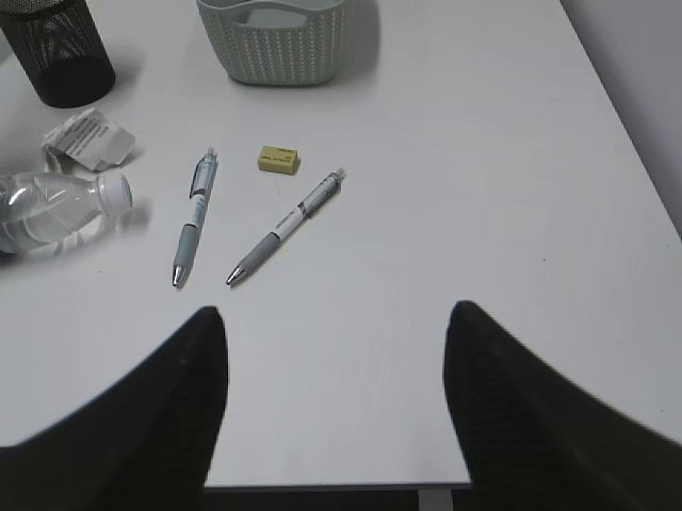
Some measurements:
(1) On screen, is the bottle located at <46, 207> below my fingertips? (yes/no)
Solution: No
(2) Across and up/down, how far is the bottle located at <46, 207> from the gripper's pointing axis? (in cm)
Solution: 21.0 left / 6.9 down
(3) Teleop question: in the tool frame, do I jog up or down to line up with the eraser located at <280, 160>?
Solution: down
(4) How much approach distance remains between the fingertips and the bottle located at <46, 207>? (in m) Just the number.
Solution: 0.269
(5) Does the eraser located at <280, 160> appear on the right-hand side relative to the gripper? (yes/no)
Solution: No
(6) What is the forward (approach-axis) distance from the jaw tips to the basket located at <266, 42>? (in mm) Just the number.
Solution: 422
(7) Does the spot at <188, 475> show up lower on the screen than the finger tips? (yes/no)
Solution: Yes
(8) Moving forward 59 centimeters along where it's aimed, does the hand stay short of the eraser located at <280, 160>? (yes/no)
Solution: No
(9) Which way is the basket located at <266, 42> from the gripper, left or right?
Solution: left
